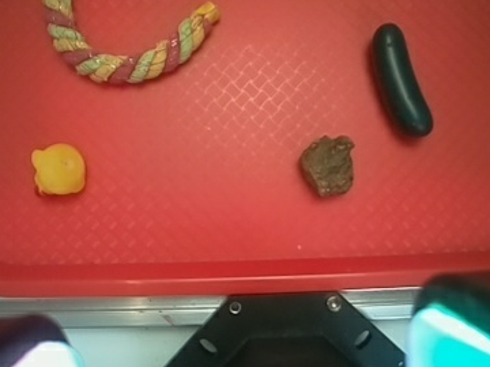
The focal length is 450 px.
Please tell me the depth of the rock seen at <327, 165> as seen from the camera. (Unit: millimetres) 251 millimetres or so.
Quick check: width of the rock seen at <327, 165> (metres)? About 0.03 metres.
